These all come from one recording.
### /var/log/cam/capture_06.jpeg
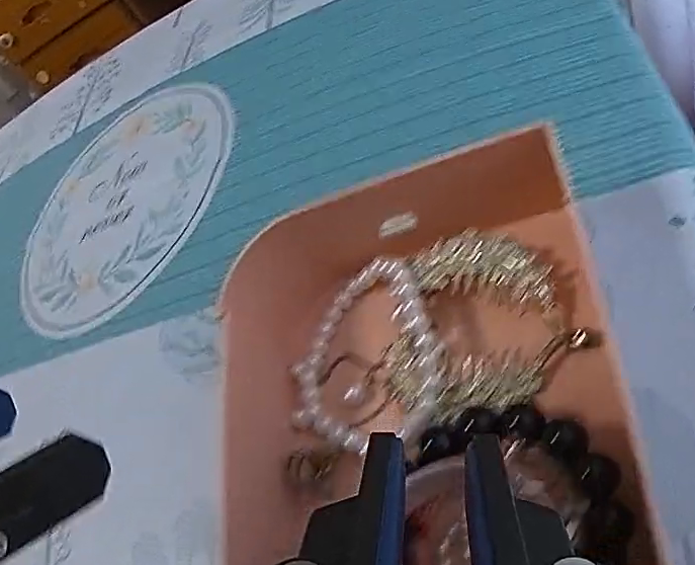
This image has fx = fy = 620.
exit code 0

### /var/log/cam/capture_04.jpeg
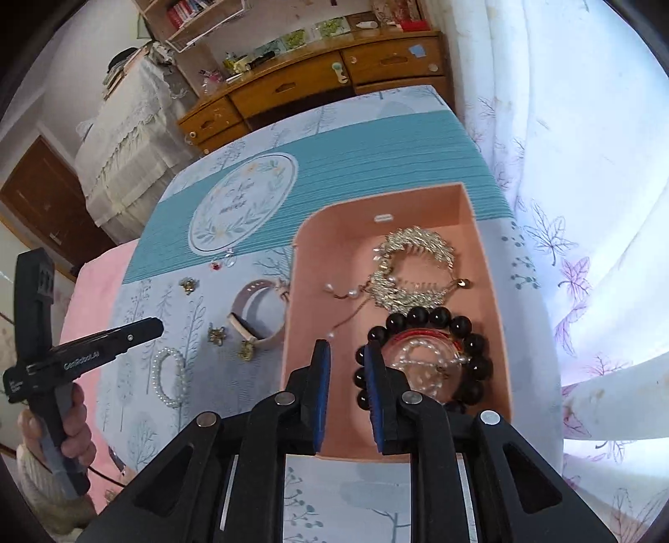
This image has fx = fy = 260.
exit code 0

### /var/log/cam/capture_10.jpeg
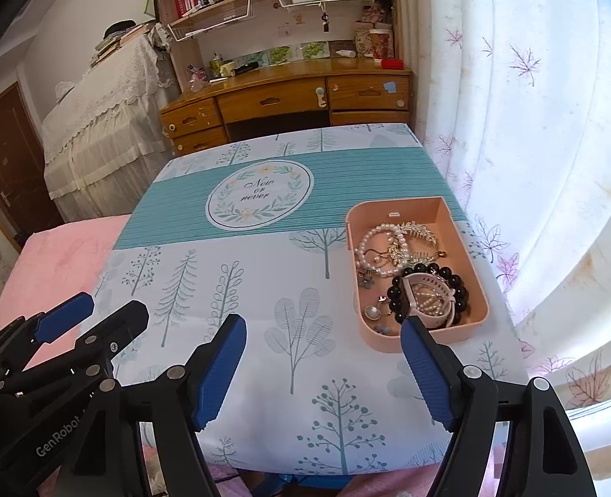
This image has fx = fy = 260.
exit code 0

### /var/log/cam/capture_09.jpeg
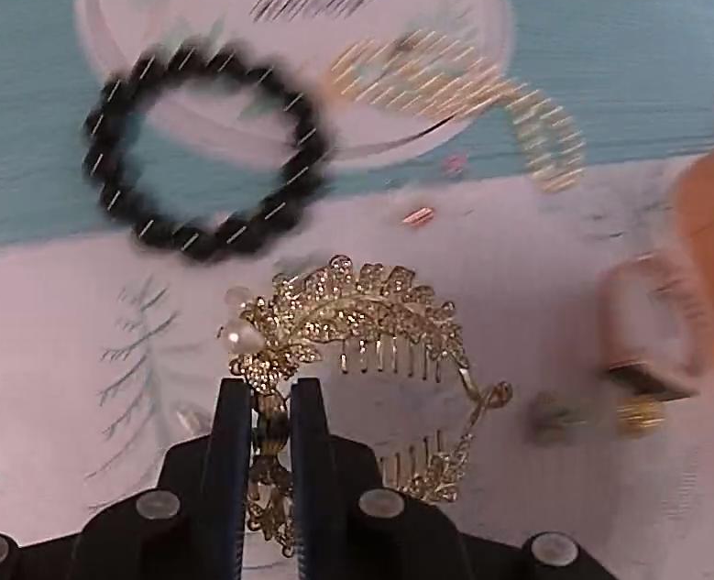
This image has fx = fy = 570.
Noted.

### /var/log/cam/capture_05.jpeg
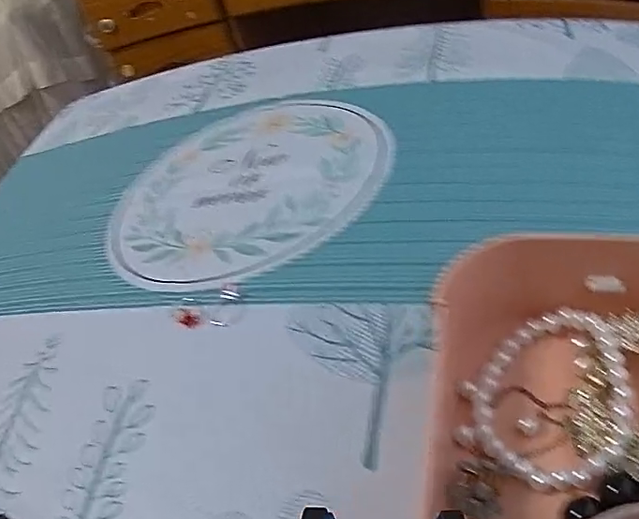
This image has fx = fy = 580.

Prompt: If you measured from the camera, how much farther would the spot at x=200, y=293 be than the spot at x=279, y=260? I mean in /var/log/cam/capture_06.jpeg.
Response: 2.8in

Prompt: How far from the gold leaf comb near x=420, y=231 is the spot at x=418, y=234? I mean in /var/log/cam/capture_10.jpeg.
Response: 0.2in

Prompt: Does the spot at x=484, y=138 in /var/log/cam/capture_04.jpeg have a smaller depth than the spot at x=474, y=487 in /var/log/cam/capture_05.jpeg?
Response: no

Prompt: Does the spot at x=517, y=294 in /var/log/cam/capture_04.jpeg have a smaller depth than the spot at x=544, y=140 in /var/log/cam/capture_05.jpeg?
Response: yes

